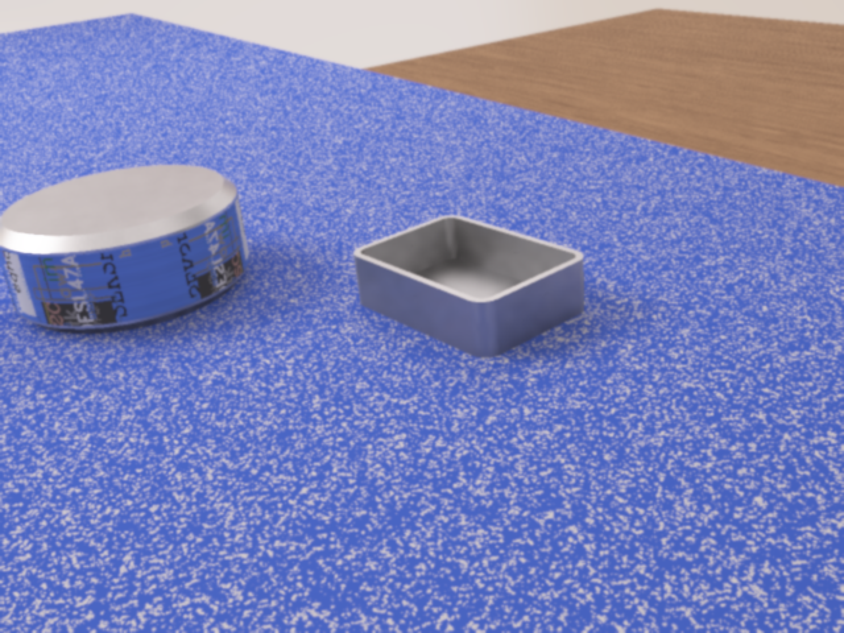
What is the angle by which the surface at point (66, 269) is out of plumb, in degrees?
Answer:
0
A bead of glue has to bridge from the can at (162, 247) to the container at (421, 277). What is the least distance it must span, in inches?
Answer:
1.9
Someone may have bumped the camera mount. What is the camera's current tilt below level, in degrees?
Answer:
26
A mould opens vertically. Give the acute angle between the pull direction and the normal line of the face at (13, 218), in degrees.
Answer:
0
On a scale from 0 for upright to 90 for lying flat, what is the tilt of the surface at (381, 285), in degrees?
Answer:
0
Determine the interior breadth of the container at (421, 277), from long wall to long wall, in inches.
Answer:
1.6
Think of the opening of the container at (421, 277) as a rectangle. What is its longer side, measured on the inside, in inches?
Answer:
2.4
